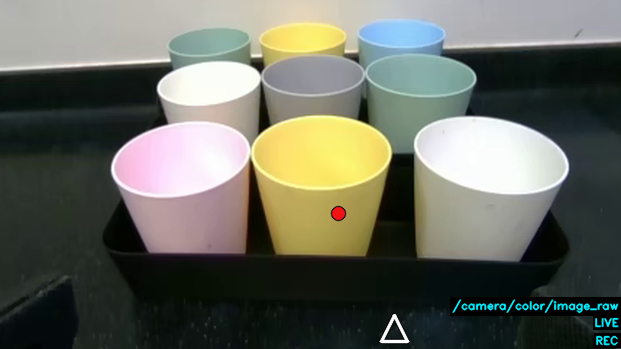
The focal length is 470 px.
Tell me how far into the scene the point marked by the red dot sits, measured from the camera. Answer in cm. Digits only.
24.6
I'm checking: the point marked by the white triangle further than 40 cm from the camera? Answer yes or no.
no
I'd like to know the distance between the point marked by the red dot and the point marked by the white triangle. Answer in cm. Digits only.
7.6
